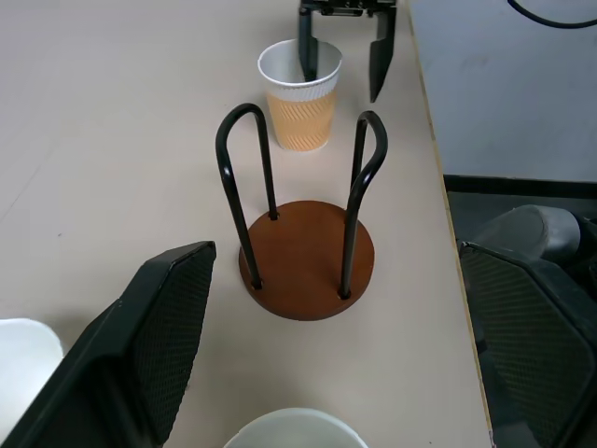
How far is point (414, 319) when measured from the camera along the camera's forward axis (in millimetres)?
266

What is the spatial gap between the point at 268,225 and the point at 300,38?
0.559 feet

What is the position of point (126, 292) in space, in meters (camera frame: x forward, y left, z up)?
(0.069, 0.033, -0.013)

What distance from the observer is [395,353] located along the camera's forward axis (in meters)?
0.254

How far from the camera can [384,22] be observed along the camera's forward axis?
1.044 ft

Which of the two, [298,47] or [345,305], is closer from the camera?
[345,305]

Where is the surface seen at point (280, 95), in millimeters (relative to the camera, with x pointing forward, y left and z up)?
(312, 16, 110)

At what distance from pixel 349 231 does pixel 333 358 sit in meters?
0.103

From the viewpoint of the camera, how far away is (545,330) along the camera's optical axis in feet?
0.225

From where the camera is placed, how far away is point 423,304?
0.892 ft

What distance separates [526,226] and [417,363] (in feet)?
0.810

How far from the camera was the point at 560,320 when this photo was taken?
6.5 centimetres

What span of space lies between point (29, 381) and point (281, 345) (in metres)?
0.150

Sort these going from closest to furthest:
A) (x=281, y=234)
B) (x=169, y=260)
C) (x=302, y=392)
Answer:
1. (x=169, y=260)
2. (x=302, y=392)
3. (x=281, y=234)

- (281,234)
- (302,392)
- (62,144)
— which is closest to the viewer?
(302,392)

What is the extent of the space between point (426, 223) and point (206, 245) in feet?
0.829

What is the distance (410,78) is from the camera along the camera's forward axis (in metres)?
0.422

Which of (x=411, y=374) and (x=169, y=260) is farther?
(x=411, y=374)

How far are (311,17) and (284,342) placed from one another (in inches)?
10.83

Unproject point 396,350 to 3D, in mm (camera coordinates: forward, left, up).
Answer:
(255, -68, -87)

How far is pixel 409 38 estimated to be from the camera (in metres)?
0.465

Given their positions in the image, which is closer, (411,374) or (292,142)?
(411,374)

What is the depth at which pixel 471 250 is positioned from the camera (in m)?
0.099
